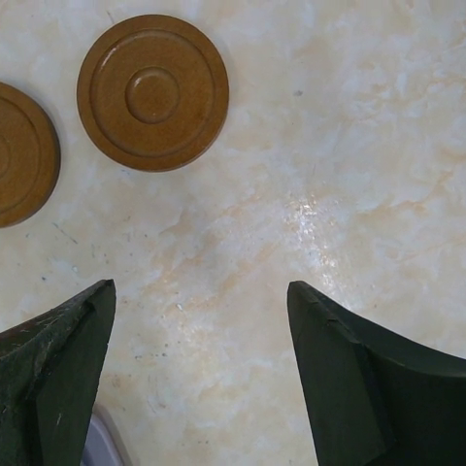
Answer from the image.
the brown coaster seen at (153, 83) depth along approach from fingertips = 17.8 cm
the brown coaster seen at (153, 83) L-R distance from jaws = left 3.6 cm
